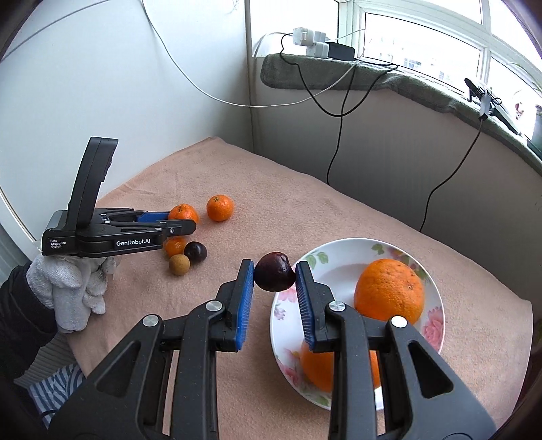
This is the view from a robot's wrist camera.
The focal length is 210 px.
- depth offset the surface at column 381, row 124 relative to the surface at column 141, row 278: 11.0 centimeters
- depth offset the surface at column 267, row 62 relative to the surface at column 241, row 287: 30.9 centimeters
- depth offset the surface at column 337, row 134 relative to the surface at column 143, row 231: 24.2 centimeters
- the surface at column 117, row 342 distance to camera: 14.9 centimeters
- direct distance the surface at column 117, row 342–the surface at column 241, row 287: 20.1 centimeters
